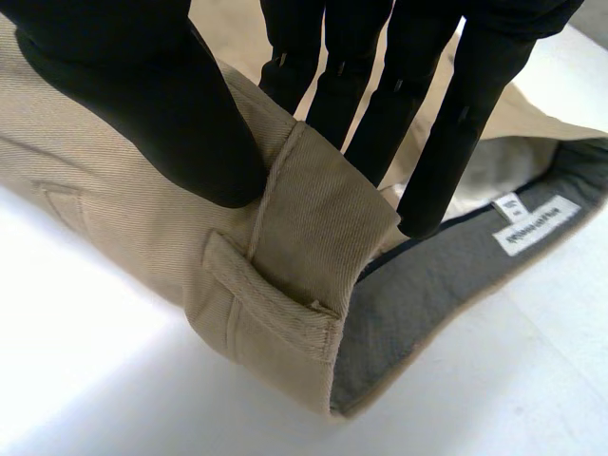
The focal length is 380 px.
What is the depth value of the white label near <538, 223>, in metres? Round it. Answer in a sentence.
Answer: It's about 0.26 metres away.
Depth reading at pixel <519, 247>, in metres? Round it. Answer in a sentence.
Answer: The camera is 0.24 metres from pixel <519, 247>.
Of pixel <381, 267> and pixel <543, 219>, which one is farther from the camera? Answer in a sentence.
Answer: It's pixel <543, 219>.
